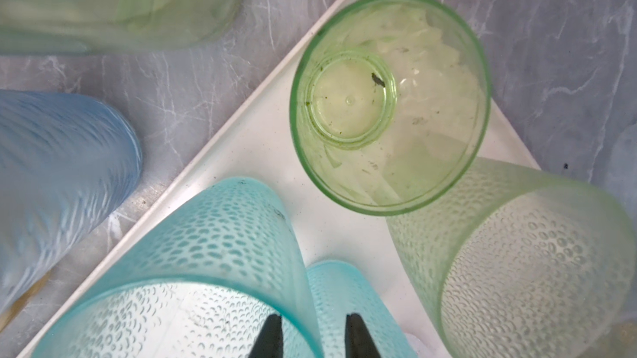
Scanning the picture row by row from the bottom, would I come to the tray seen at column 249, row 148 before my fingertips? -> no
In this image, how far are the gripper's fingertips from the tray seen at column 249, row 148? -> around 11.1 cm
